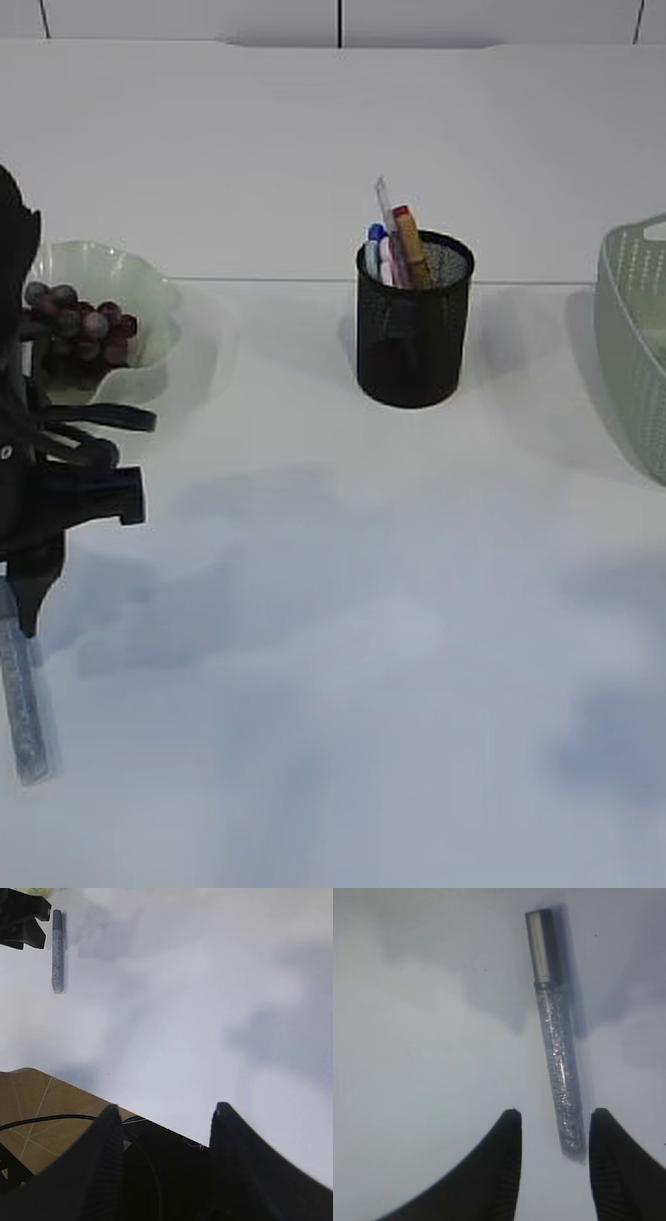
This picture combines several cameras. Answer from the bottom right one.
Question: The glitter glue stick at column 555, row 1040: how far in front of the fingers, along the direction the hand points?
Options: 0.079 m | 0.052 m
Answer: 0.052 m

